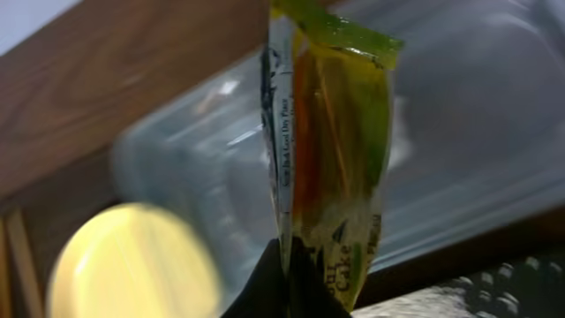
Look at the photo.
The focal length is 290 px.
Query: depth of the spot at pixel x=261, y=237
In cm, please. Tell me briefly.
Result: 25.1 centimetres from the camera.
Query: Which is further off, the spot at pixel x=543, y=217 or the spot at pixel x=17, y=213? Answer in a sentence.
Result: The spot at pixel x=17, y=213 is more distant.
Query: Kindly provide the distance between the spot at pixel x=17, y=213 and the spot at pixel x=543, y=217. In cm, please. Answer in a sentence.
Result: They're about 52.0 centimetres apart.
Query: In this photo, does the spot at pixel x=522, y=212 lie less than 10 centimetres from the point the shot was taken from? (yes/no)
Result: no
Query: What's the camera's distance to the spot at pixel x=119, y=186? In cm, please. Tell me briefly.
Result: Roughly 30.2 centimetres from the viewpoint.
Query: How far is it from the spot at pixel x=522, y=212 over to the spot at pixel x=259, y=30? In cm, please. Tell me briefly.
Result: 26.8 centimetres or so.
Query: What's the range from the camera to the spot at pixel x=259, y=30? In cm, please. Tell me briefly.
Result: Roughly 28.0 centimetres.
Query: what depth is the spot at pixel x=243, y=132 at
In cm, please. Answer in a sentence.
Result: I'd say 26.6 centimetres.
